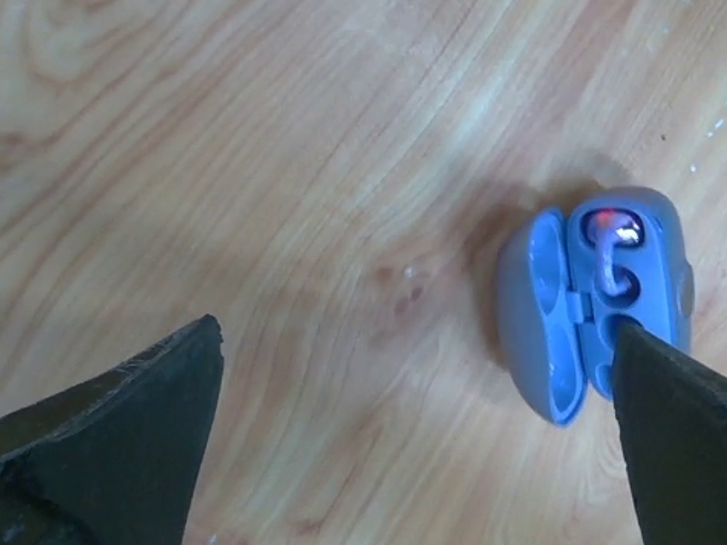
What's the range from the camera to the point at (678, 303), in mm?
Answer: about 175 millimeters
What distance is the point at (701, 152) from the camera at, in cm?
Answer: about 19.9 centimeters
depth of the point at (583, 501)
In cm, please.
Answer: about 22.5 centimeters
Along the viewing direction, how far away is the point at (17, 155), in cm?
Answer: about 15.0 centimeters
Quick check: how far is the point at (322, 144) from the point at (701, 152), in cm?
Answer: about 12.1 centimeters
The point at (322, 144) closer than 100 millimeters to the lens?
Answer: no
